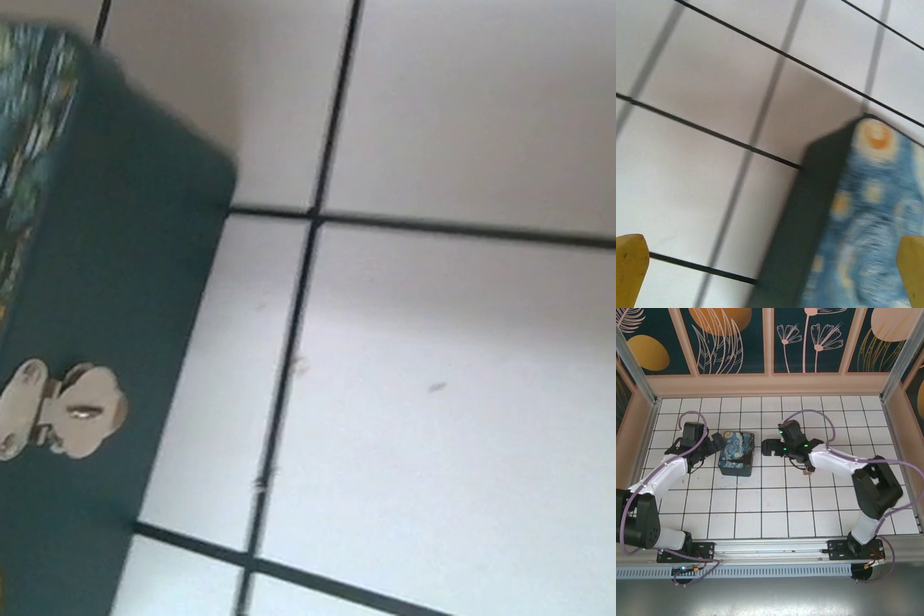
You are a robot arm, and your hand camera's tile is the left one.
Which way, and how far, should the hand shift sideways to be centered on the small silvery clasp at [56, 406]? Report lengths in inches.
2.7 inches left
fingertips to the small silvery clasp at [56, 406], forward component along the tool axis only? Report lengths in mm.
75 millimetres
